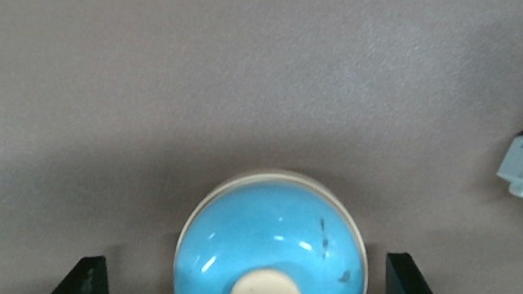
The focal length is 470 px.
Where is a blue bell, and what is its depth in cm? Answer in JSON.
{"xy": [271, 277], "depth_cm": 12.8}
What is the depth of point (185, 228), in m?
0.15
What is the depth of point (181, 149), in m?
0.17
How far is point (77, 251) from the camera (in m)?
0.17
